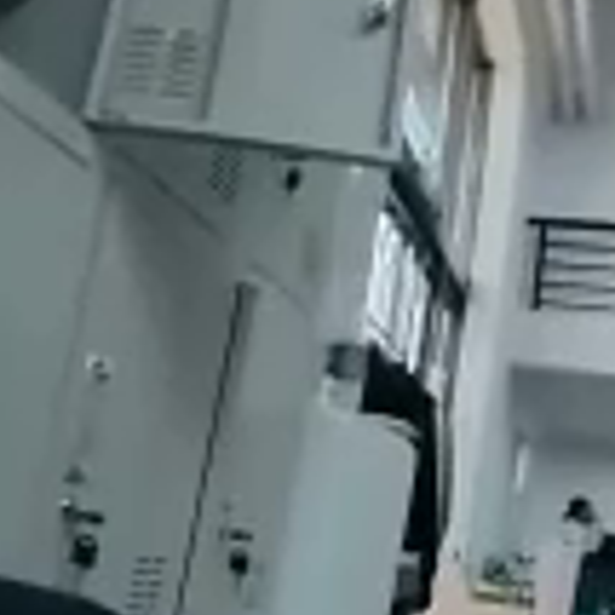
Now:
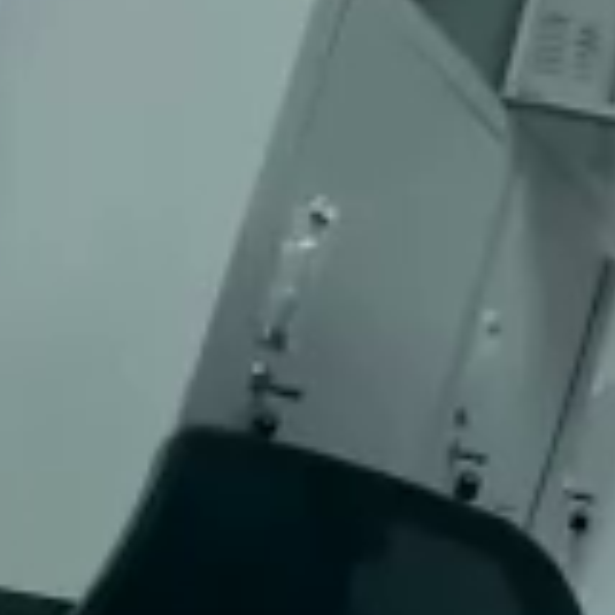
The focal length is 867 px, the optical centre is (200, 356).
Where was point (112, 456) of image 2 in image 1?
out of view
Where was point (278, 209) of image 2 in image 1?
out of view
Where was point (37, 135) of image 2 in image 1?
out of view
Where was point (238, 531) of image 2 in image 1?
out of view
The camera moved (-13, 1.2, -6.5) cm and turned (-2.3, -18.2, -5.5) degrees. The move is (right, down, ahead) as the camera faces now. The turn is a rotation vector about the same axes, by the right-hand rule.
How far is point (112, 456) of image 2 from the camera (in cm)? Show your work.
Same point in image 1: out of view, so can't triangulate
Depth ≈ 57.6 cm
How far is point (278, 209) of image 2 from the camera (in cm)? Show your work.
Same point in image 1: out of view, so can't triangulate
Depth ≈ 57.1 cm
